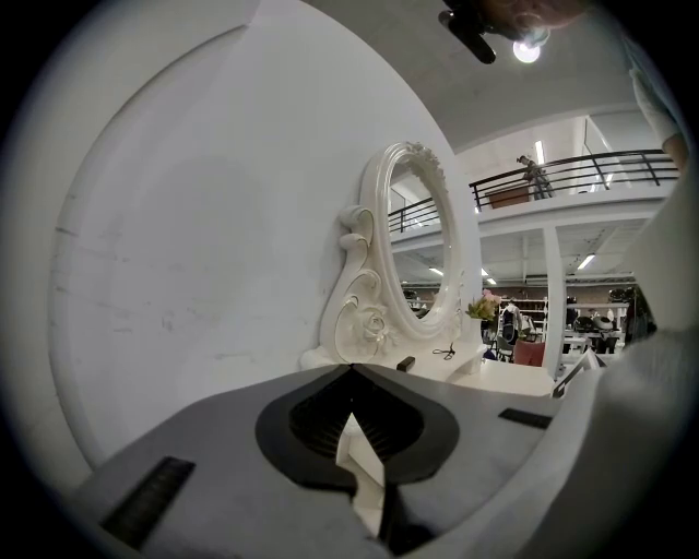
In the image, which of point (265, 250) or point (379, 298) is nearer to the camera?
point (265, 250)

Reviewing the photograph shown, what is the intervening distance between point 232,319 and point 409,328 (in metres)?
0.38

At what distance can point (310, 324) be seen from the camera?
0.958ft

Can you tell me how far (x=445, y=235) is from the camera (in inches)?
26.66

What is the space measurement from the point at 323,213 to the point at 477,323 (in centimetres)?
82.6

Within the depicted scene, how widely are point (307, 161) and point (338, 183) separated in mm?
83

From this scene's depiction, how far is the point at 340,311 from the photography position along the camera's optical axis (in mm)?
280

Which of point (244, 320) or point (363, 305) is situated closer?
point (244, 320)

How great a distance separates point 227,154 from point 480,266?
152.4 centimetres

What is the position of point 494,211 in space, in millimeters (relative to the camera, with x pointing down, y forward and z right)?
(-1369, 2533, 2891)

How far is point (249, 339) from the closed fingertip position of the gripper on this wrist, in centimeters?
20.8

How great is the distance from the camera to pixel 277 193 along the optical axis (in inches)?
10.39

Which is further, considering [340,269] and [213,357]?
[340,269]

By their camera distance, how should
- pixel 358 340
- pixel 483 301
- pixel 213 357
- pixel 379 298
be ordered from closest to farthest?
pixel 213 357 → pixel 358 340 → pixel 379 298 → pixel 483 301

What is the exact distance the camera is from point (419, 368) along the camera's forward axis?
13.39 inches

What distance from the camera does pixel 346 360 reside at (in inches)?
11.09

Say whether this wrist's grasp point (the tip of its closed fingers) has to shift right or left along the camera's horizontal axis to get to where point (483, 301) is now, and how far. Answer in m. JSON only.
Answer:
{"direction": "right", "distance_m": 0.614}

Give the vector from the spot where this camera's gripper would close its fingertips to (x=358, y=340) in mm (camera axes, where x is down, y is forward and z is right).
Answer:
(64, 197, 10)

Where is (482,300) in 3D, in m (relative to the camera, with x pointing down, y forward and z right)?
(0.100, 0.647, 0.619)

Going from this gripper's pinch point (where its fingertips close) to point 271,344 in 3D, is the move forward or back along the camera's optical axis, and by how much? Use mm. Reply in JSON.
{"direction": "forward", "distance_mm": 138}

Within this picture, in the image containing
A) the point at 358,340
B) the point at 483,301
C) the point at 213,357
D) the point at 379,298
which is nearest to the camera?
the point at 213,357

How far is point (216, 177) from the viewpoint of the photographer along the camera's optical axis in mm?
199

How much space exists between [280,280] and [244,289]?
0.06 meters

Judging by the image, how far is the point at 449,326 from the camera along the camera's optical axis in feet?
1.89

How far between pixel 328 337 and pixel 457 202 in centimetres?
106.5

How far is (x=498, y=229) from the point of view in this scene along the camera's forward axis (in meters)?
2.51

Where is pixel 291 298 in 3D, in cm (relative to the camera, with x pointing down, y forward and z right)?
(3.3, 27.5, -10.1)
